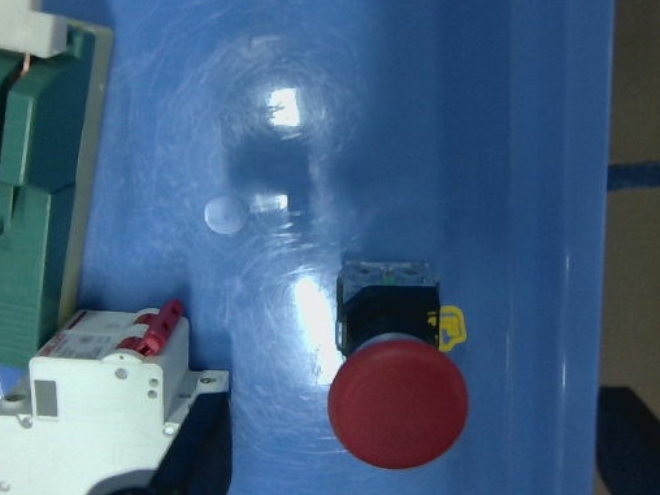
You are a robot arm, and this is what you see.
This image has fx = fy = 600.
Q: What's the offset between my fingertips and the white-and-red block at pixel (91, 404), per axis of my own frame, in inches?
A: 3.9 inches left / 0.6 inches down / 1.1 inches forward
